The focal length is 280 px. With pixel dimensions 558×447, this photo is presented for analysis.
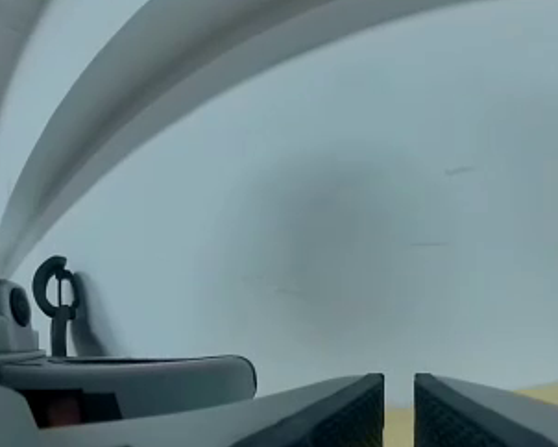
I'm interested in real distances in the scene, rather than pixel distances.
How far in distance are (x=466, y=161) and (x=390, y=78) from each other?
0.179 meters

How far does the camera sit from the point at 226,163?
0.553 meters

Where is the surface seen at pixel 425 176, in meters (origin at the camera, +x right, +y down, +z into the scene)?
(0.198, -0.070, 0.348)

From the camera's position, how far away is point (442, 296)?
32.7cm

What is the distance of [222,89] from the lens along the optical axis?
0.575 m

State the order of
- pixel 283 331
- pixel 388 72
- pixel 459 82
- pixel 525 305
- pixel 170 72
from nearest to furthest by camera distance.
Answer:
pixel 525 305, pixel 459 82, pixel 388 72, pixel 283 331, pixel 170 72

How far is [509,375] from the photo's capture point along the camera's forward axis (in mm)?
263

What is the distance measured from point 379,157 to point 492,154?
164 millimetres

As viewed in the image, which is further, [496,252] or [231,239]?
[231,239]

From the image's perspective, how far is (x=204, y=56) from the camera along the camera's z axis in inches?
24.40

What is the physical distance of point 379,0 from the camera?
0.399 metres

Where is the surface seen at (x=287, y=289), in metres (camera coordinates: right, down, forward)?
(0.011, 0.108, 0.469)

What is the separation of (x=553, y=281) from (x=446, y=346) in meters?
0.180

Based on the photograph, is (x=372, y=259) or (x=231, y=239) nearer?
(x=372, y=259)

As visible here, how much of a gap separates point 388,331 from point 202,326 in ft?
1.262

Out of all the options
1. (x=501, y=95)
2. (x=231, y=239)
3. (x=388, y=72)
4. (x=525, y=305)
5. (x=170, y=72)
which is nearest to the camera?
(x=525, y=305)

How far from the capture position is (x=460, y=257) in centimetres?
31.5

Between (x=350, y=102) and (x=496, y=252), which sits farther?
(x=350, y=102)

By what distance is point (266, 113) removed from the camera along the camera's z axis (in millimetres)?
507

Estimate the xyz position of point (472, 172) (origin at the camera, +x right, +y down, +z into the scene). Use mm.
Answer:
(252, -75, 310)

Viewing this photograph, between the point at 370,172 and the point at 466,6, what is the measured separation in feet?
1.068

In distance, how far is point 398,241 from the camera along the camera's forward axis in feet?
1.203

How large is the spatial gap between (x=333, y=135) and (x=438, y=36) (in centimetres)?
23.4
